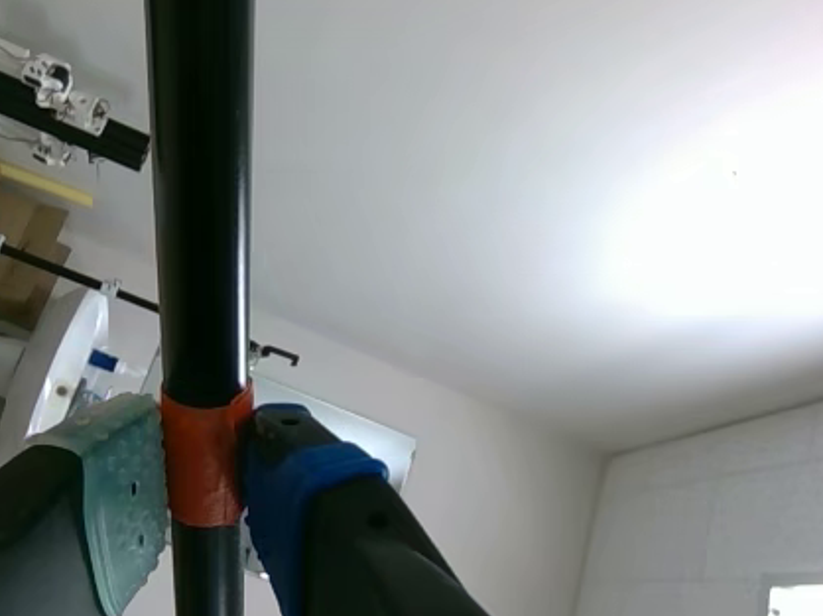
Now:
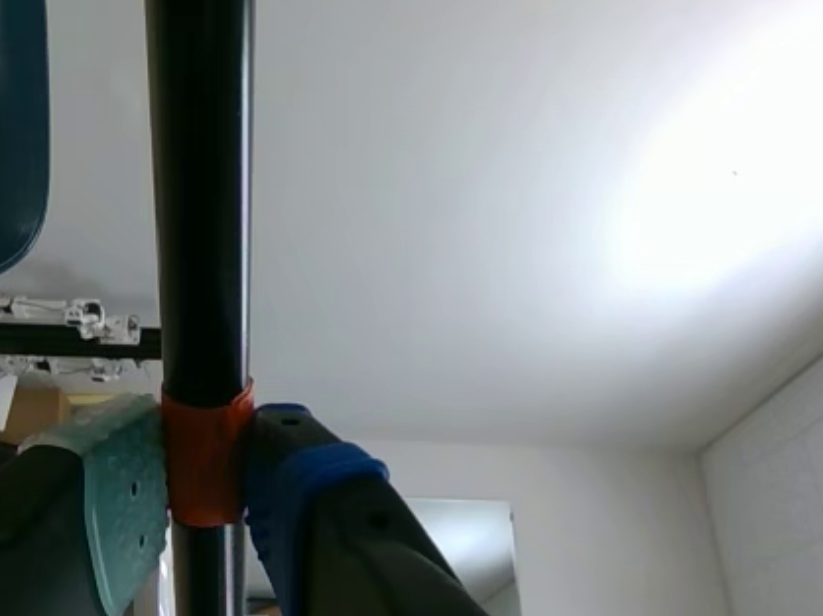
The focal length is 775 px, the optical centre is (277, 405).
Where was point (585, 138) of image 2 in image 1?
[682, 101]
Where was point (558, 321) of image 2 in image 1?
[548, 284]
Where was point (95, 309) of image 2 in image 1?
[62, 75]
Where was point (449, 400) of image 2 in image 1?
[402, 320]
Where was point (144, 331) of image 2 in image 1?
[110, 123]
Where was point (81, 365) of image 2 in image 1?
[26, 135]
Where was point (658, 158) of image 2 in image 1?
[742, 155]
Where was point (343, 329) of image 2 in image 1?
[328, 206]
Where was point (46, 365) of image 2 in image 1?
out of view
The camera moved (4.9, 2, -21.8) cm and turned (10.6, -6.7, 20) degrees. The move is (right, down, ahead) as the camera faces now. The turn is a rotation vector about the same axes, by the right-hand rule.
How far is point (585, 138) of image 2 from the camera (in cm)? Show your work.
Match in image 1: (682, 101)
Lens distortion: small
With the camera's turn undone = (682, 101) rotated by (-10.6, 6.7, -20) degrees = (663, 110)
Parallax in x = 663 - 585 = 78 px
Pixels from centre = 663 - 277 = 386 px
Depth = (focal length * move right - pixels from centre * move ahead) / parallax = (775 * 4.9 - 386 * (-21.8)) / 78 = (3797.5 - (-8414.8)) / 78 = 12212.3 / 78 = 156.6 cm
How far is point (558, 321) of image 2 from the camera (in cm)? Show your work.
Match in image 1: (548, 284)
Lens distortion: small
With the camera's turn undone = (548, 284) rotated by (-10.6, 6.7, -20) degrees = (610, 320)
Parallax in x = 610 - 558 = 52 px
Pixels from centre = 610 - 277 = 333 px
Depth = (focal length * move right - pixels from centre * move ahead) / parallax = (775 * 4.9 - 333 * (-21.8)) / 52 = (3797.5 - (-7259.4)) / 52 = 11056.9 / 52 = 212.6 cm
